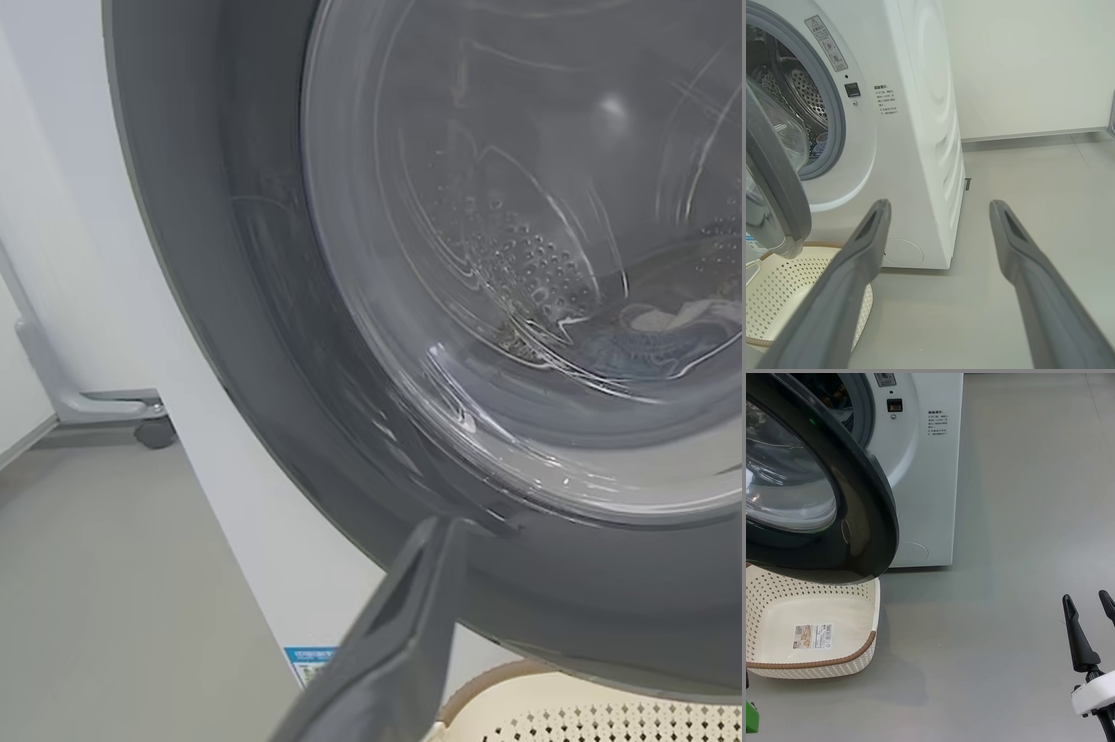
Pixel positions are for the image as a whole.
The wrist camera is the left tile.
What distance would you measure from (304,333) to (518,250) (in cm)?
13.9

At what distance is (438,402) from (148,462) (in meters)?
0.85

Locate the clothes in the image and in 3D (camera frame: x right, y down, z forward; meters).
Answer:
(656, 328), at (0.180, -0.029, 0.432)

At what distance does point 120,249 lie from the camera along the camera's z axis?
0.47 metres

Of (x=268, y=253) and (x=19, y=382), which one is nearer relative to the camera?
(x=268, y=253)

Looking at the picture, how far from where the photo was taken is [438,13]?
387 mm

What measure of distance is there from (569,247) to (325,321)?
155 mm

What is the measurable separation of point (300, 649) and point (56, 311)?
882 mm

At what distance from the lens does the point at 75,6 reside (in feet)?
1.41

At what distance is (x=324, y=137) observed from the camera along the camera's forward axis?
16.43 inches

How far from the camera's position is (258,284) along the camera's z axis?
443 millimetres

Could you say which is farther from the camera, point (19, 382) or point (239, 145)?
point (19, 382)

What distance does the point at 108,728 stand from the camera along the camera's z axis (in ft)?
2.43

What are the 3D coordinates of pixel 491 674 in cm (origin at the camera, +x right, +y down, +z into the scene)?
(8.3, 22.2, 49.7)

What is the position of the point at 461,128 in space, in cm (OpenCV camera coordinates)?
(5.2, -13.8, 42.4)

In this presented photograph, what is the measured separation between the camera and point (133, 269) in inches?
18.66

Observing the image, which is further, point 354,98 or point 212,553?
point 212,553

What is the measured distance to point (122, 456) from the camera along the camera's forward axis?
125.7 centimetres
